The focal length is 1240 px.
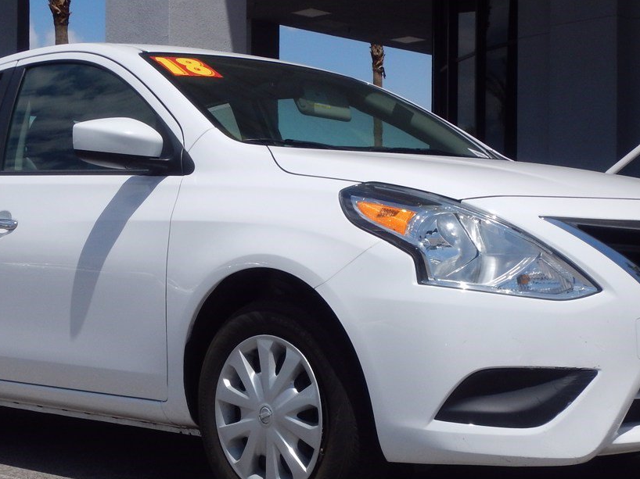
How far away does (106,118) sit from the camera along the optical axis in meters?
4.55

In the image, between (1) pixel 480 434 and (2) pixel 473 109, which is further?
(2) pixel 473 109

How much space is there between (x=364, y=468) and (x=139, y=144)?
1402mm

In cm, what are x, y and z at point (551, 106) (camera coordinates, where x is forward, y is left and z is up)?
(1405, -259, 148)

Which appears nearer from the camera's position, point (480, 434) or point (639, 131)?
point (480, 434)

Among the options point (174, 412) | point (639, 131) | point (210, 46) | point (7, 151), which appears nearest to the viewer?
point (174, 412)

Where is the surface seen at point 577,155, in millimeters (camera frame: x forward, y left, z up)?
(13640, -2790, 904)

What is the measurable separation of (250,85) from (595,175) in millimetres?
1371

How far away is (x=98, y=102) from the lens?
16.1 feet

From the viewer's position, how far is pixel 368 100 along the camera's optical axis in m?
5.33

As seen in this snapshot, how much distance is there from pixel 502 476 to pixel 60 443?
2106mm

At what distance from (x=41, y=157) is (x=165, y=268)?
3.46 feet

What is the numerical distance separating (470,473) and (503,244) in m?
1.64

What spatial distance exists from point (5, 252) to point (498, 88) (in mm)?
11140

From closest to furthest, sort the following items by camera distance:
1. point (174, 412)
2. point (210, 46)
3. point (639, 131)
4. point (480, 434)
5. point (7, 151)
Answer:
point (480, 434), point (174, 412), point (7, 151), point (210, 46), point (639, 131)

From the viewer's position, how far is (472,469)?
5.13m

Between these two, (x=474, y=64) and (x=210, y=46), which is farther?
(x=474, y=64)

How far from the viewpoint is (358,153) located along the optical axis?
170 inches

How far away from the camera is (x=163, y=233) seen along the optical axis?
171 inches

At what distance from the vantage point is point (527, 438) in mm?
3593

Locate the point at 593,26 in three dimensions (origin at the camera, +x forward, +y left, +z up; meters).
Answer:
(13.66, -2.95, 2.30)

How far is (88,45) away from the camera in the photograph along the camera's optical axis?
511 cm

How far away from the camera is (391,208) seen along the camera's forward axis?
3804 mm
